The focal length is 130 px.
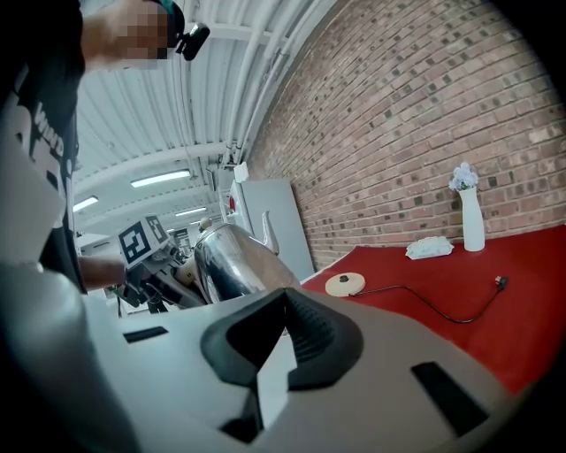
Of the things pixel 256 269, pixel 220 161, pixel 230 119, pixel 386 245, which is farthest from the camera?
pixel 220 161

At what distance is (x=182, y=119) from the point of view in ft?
4.387

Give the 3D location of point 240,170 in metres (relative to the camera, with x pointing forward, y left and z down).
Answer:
(1.228, 0.431, -0.531)

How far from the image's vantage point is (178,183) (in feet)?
10.170

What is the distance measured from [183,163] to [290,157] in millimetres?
2642

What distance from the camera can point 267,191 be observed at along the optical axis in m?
1.206

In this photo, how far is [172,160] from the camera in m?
1.899

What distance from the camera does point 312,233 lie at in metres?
1.306

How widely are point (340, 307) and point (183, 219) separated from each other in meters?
5.028

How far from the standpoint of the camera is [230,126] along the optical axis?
148.0 cm

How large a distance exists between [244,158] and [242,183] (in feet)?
6.640

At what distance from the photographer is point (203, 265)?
189 millimetres

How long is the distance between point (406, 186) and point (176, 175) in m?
3.157

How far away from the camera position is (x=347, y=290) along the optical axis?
16.88 inches

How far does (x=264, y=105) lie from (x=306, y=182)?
4.097ft

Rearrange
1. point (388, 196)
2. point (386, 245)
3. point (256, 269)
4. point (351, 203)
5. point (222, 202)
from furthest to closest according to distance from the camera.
point (222, 202) → point (351, 203) → point (386, 245) → point (388, 196) → point (256, 269)

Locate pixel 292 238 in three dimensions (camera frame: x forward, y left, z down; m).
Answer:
(1.256, -0.079, 0.135)

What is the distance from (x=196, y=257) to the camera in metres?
0.198

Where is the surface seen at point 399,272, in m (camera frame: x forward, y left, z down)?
(0.402, -0.443, 0.187)

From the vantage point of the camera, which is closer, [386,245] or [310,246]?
[386,245]

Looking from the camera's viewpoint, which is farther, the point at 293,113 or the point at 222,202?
the point at 222,202

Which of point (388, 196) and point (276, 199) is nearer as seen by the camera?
point (388, 196)

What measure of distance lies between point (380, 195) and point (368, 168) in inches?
6.97
